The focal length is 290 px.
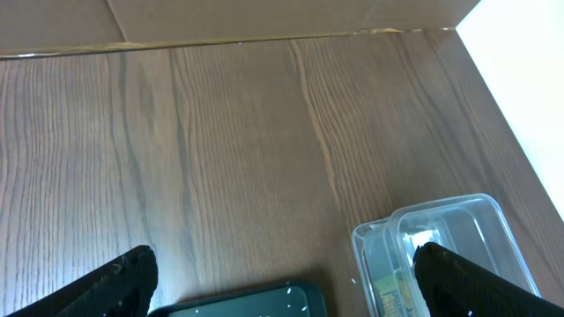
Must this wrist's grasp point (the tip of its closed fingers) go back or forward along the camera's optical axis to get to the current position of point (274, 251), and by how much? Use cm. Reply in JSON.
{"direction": "forward", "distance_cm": 25.8}

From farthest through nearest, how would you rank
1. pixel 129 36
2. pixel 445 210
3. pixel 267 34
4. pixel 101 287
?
pixel 267 34 → pixel 129 36 → pixel 445 210 → pixel 101 287

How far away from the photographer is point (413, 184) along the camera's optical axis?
422 millimetres

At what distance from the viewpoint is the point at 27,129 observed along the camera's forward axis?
14.12 inches

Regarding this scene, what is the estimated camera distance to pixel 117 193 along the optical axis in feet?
1.143

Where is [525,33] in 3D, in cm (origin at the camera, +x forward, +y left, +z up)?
(45.4, -38.7, 20.2)

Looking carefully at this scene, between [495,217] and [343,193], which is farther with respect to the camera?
[343,193]

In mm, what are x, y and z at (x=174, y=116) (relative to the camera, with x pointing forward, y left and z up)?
(398, 153, 59)

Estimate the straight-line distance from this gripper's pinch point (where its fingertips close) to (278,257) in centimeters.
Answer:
27.1

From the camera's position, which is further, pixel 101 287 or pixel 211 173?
pixel 211 173

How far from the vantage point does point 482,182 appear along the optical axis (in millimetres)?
444

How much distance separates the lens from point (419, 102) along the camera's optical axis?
481 mm

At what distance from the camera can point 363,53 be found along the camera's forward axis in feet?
1.642

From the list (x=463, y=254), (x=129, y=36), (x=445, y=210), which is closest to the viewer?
(x=445, y=210)

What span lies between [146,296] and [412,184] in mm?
406

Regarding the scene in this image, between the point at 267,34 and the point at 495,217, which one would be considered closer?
the point at 495,217

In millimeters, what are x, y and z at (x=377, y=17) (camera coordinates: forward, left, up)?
(487, -160, 243)

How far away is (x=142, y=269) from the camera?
0.086 metres

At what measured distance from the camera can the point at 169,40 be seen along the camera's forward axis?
0.428 metres

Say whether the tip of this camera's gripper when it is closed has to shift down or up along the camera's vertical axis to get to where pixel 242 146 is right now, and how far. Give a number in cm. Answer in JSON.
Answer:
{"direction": "up", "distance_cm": 5.1}

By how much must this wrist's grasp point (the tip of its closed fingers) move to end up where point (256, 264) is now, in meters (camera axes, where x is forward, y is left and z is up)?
(0.249, 0.032, -0.094)

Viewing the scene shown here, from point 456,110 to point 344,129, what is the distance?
0.215 m

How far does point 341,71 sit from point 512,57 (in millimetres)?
291

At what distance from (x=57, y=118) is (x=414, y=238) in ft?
1.621

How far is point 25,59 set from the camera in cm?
39.3

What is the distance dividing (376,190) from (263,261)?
18.6 centimetres

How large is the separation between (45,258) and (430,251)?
388 millimetres
